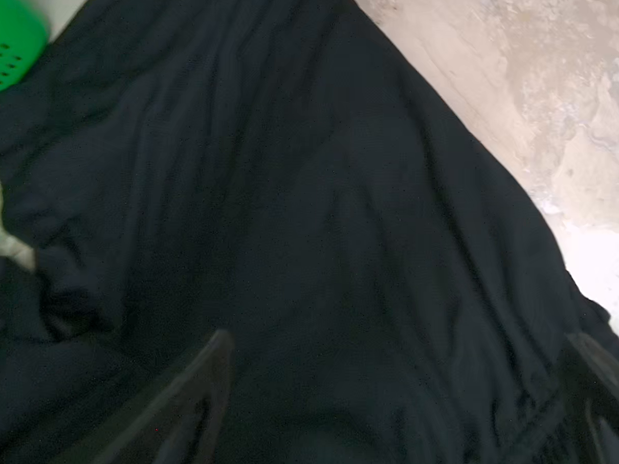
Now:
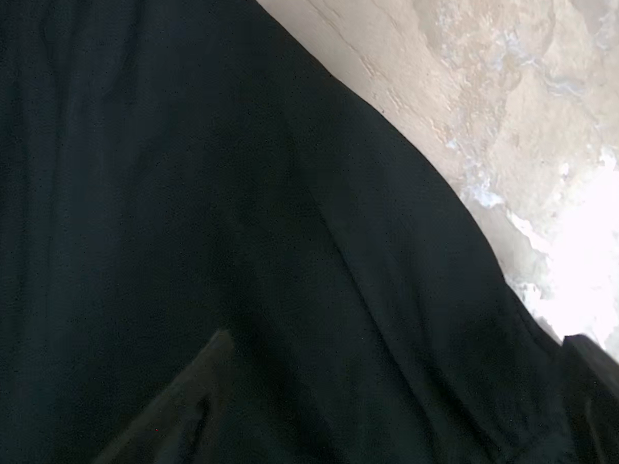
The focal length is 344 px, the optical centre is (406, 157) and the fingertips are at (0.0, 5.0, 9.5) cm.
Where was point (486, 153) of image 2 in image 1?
[550, 178]
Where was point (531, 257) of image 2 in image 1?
[577, 249]
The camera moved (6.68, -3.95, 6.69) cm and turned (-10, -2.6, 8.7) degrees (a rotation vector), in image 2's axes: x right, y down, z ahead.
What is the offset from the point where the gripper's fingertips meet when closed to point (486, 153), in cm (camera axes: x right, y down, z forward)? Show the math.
Same point in image 1: (550, 178)
Lens distortion: small
Corrected for the turn = (550, 178) rotated by (10, 2.6, -8.7) degrees = (567, 94)
Disparity in x = 567 - 486 = 81 px
Pixels from centre = 567 - 406 = 161 px
Depth = (focal length * move right - pixels from centre * move ahead) / disparity = (344 * 6.68 - 161 * 6.69) / 81 = (2297.92 - 1077.09) / 81 = 1220.83 / 81 = 15.1 cm
Right of the camera = (x - centre x) * depth / focal length = (486 - 406) * 15.1 / 344 = 3.5 cm
Down from the camera = (y - centre y) * depth / focal length = (153 - 157) * 15.1 / 344 = -0.2 cm
From the fingertips = (right, down, depth) - fingertips = (3.5, -0.2, 15.1) - (0.0, 5.0, 9.5) = (3.5, -5.2, 5.6) cm
Between the fingers? no
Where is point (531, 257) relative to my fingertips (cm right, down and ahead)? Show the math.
Same point in image 1: (577, 249)
Lens distortion: small
Corrected for the turn = (577, 249) rotated by (10, 2.6, -8.7) degrees = (600, 161)
Disparity in y = 161 - 257 = -96 px
Pixels from centre = 161 - 157 = 4 px
Depth = (focal length * move down - pixels from centre * move ahead) / disparity = (344 * (-3.95) - 4 * 6.69) / (-96) = (-1358.8 - 26.76) / (-96) = -1385.56 / (-96) = 14.4 cm
Right of the camera: about 5.3 cm
Down from the camera: about 3.9 cm
From the fingertips = (right, down, depth) - fingertips = (5.3, 3.9, 14.4) - (0.0, 5.0, 9.5) = (5.3, -1.1, 4.9) cm
Between the fingers? no
